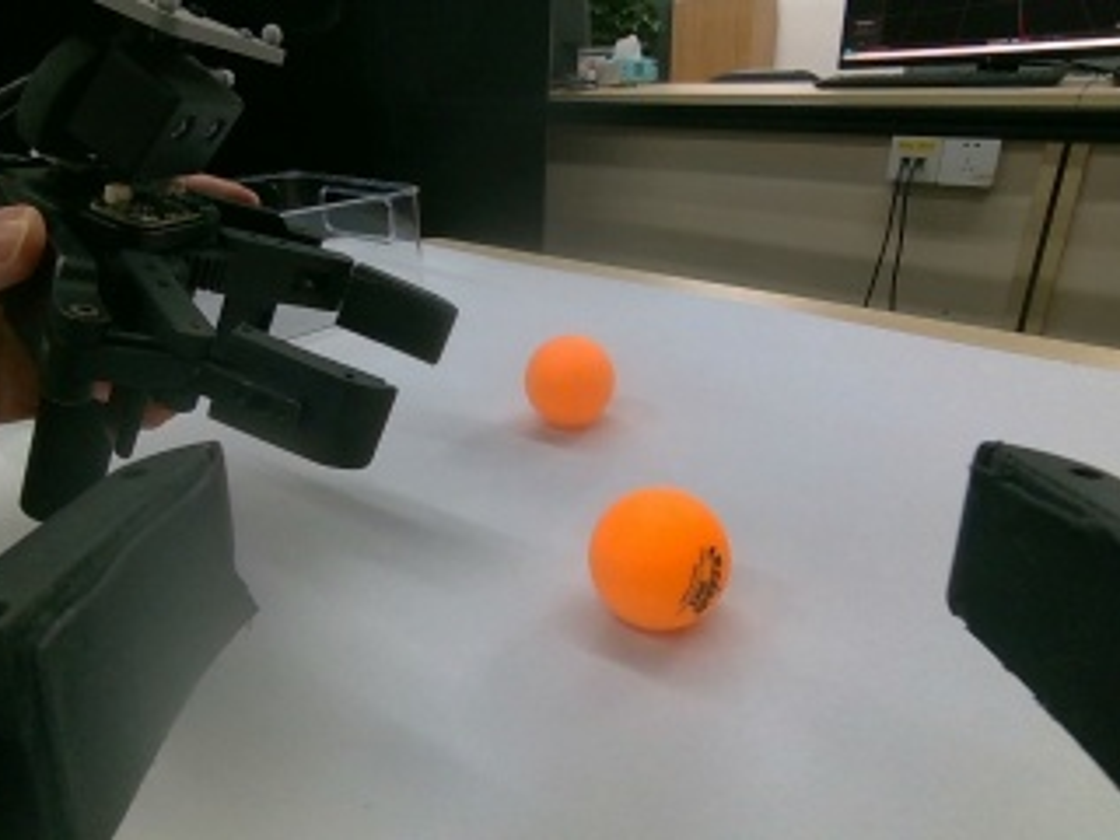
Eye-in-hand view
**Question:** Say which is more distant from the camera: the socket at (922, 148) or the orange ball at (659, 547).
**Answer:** the socket

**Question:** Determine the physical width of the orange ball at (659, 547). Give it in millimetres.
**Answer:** 37 mm

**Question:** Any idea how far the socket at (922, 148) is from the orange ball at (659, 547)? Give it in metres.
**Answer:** 1.413 m

